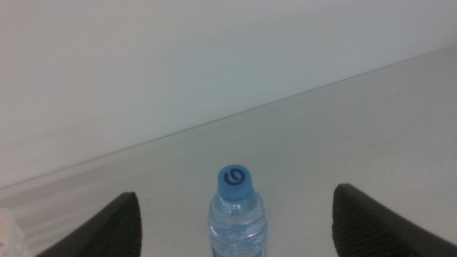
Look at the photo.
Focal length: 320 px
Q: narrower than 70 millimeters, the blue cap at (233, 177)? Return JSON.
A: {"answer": true}
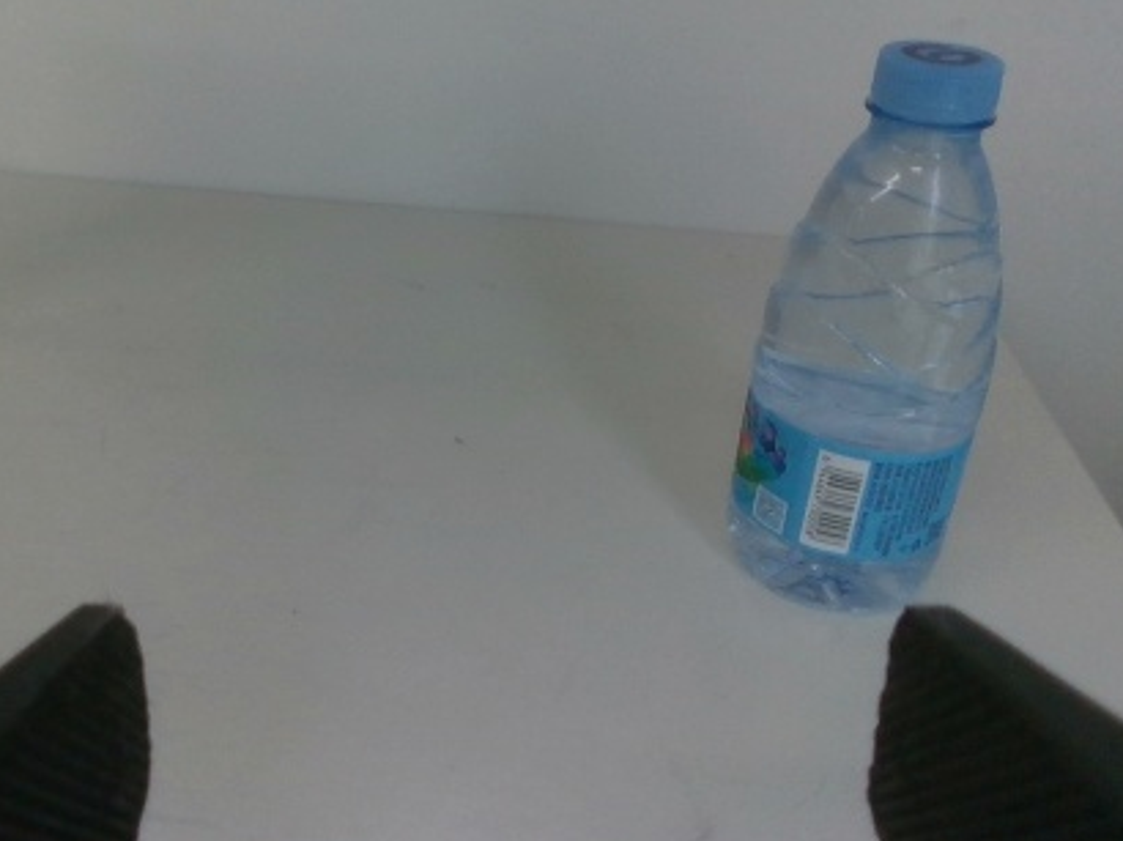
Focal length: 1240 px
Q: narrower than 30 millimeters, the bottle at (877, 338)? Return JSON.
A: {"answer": false}
